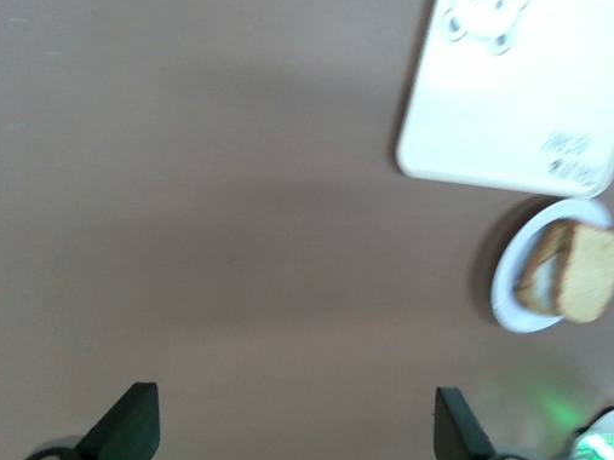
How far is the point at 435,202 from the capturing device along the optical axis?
59.7 centimetres

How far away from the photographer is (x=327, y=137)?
0.513 m

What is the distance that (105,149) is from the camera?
1.449 ft

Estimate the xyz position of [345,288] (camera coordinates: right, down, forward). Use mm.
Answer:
(50, 75, 599)

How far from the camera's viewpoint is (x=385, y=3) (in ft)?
1.572

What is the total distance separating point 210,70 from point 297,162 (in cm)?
12.9

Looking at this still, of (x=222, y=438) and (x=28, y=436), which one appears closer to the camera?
(x=28, y=436)

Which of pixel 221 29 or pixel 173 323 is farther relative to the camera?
pixel 173 323

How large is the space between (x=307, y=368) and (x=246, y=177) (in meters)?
0.280

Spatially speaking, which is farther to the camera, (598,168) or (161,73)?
(598,168)

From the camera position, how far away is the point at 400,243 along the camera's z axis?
0.603m

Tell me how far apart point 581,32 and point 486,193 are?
0.231 m

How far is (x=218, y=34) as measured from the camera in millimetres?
438

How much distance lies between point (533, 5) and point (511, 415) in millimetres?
691

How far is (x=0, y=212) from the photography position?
1.413 feet

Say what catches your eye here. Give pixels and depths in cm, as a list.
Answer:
- pale round plate [512, 303]: 69.3 cm

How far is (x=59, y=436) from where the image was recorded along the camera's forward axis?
0.536 metres

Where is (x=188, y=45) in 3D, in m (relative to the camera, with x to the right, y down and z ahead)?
(-0.108, -0.168, 0.432)
